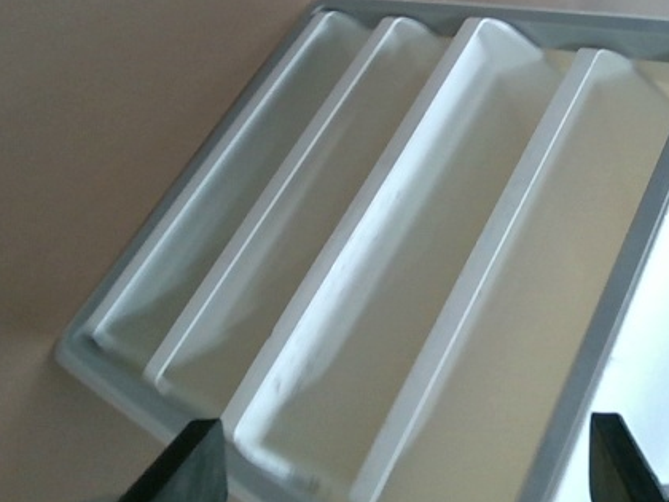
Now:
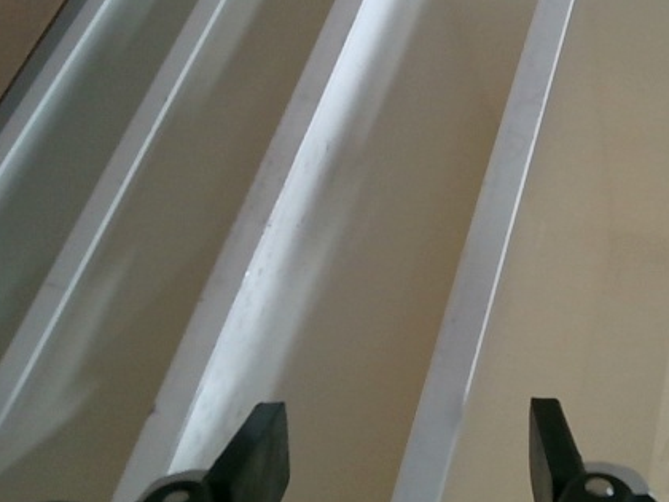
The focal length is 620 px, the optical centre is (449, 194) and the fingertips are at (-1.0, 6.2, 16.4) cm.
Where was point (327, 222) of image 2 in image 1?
[390, 243]
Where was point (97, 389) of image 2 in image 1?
[234, 335]
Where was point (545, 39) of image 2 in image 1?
[541, 142]
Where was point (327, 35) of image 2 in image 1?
[405, 124]
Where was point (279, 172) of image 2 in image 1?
[362, 208]
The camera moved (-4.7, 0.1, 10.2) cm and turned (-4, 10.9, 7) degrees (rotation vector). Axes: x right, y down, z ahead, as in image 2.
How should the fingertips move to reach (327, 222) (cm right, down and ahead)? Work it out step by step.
Same point in image 1: (390, 243)
Lens distortion: small
Without the rotation = (390, 243) rotated by (4, -10.9, -7) degrees = (272, 215)
Disparity in x = 272 − 327 = -55 px
Pixels from centre = 272 − 449 = -177 px
Depth = (focal length × move right − pixels from centre × move ahead) ÷ disparity = (620 × (-4.7) − (-177) × 10.2) ÷ (-55) = (-2914 − (-1805.4)) ÷ (-55) = -1108.6 ÷ (-55) = 20.2 cm
Right of the camera = (x − centre x) × depth ÷ focal length = (327 − 449) × 20.2 ÷ 620 = -4.0 cm
Down from the camera = (y − centre y) × depth ÷ focal length = (222 − 194) × 20.2 ÷ 620 = 0.9 cm
Offset = (right, down, depth) − fingertips = (-4.0, 0.9, 20.2) − (-1.0, 6.2, 16.4) = (-3.0, -5.3, 3.8) cm
Would the fingertips close on that exact spot? no
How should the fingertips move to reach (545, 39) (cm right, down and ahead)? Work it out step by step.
Same point in image 1: (541, 142)
Lens distortion: small
Without the rotation = (541, 142) rotated by (4, -10.9, -7) degrees = (413, 95)
Disparity in x = 413 − 545 = -132 px
Pixels from centre = 413 − 449 = -36 px
Depth = (focal length × move right − pixels from centre × move ahead) ÷ disparity = (620 × (-4.7) − (-36) × 10.2) ÷ (-132) = (-2914 − (-367.2)) ÷ (-132) = -2546.8 ÷ (-132) = 19.3 cm
Right of the camera = (x − centre x) × depth ÷ focal length = (545 − 449) × 19.3 ÷ 620 = 3.0 cm
Down from the camera = (y − centre y) × depth ÷ focal length = (39 − 194) × 19.3 ÷ 620 = -4.8 cm
Offset = (right, down, depth) − fingertips = (3.0, -4.8, 19.3) − (-1.0, 6.2, 16.4) = (4.0, -11.0, 2.9) cm
Would the fingertips close on that exact spot? no
